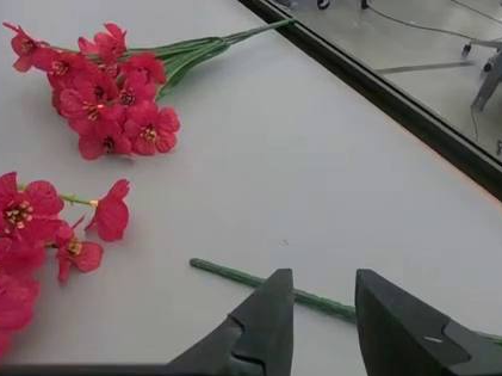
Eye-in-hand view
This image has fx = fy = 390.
Input: The red flower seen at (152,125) fixed: must the gripper move left to align with it?
Output: yes
Input: Which way do you shift the gripper sideways to widen the gap between it and the frilly red bloom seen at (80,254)?
Output: right
Input: For reaching the frilly red bloom, does the red flower go up or down in the picture?
Output: down
